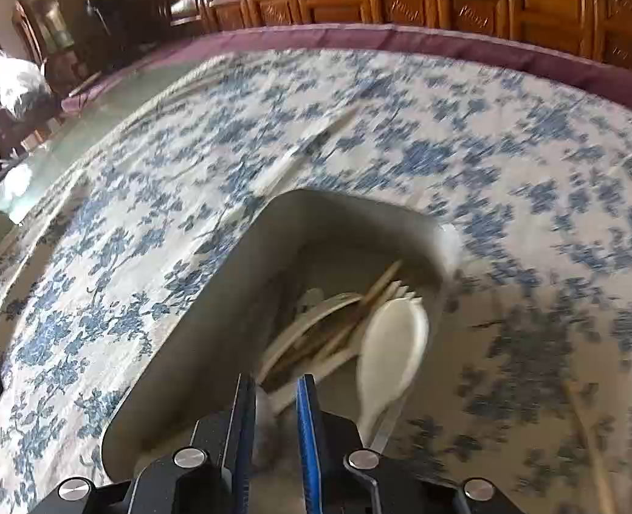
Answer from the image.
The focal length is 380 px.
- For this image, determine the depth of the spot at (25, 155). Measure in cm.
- about 62.3 cm
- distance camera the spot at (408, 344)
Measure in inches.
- about 7.8 in
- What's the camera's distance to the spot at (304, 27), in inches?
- about 43.7 in
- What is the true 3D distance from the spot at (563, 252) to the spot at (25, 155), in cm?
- about 93.3 cm
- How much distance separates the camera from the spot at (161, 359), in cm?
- about 18.1 cm
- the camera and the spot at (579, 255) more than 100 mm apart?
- yes
